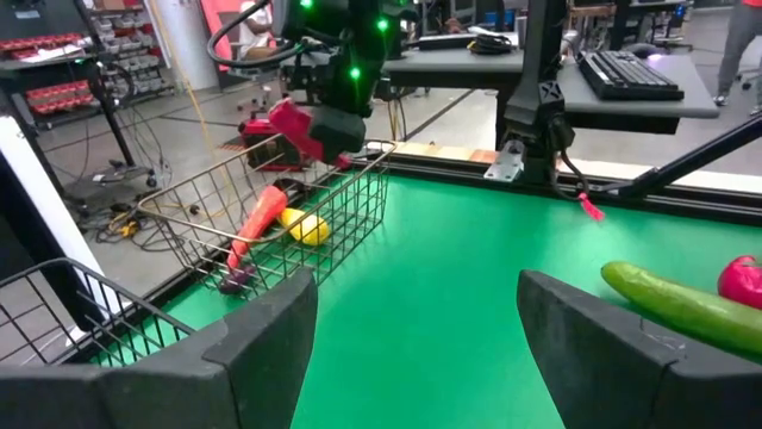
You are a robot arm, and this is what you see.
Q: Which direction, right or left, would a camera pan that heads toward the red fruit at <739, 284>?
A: Right
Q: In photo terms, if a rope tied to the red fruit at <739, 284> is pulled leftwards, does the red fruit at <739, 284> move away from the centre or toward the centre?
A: Toward the centre
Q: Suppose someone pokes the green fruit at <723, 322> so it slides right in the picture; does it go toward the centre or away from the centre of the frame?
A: Away from the centre
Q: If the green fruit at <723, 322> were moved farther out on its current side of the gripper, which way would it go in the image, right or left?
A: Right
